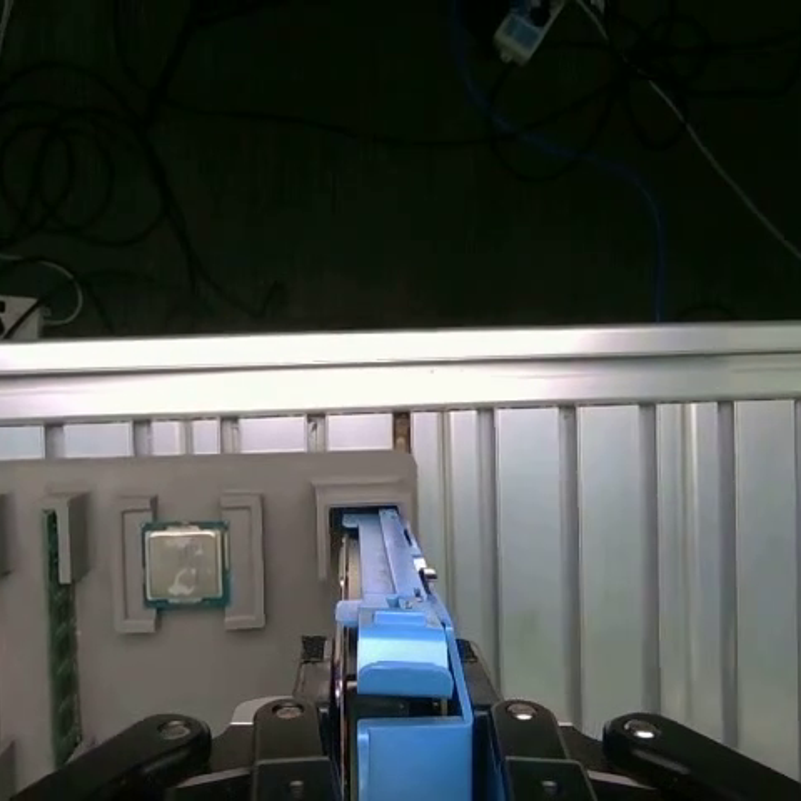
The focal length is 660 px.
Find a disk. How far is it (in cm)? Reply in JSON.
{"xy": [386, 559], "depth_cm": 19.4}
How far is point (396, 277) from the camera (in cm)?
114.3
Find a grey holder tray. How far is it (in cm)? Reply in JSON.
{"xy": [261, 659], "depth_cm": 29.7}
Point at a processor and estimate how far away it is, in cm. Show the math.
Location: (186, 563)
Edges: (143, 566), (229, 563)
Span in the image = √((229 − 143)² + (566 − 563)²) = 86 px
Actual span ≈ 3.7 cm
Distance = focal length × actual span / span in the image = 660 × 3.7 / 86 = 28.4 cm
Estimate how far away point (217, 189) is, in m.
1.119
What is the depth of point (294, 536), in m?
0.297
